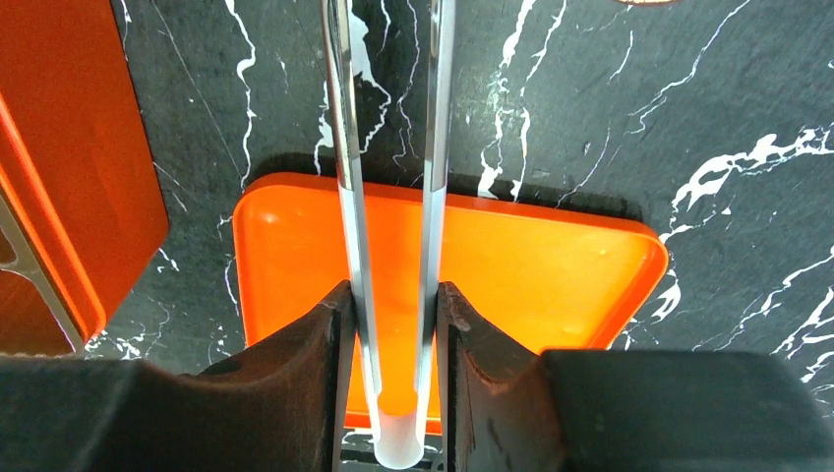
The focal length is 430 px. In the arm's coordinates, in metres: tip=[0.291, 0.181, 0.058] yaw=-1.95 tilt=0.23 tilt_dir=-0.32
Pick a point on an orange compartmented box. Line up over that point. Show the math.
Orange compartmented box: at (557, 270)
Going straight down, the gripper lands at: (399, 224)
Offset right in the picture: about 0.075 m
Offset up in the picture: about -0.031 m
Picture right, in the arm's axes = (cos(yaw), sin(yaw)) = (cos(-1.95), sin(-1.95)) = (-0.370, -0.929)
Picture up, in the arm's axes = (-sin(yaw), cos(yaw)) = (0.929, -0.370)
Move = offset right * picture right + offset up * picture up = 0.075 * (-0.370, -0.929) + (-0.031) * (0.929, -0.370) = (-0.057, -0.058) m
Target = tip + move = (0.291, 0.181) + (-0.057, -0.058) = (0.234, 0.123) m
Distance to move = sqrt((-0.057)^2 + (-0.058)^2) = 0.081 m
Lined up before the move (within 0.02 m)? 0.081 >= 0.02, so no
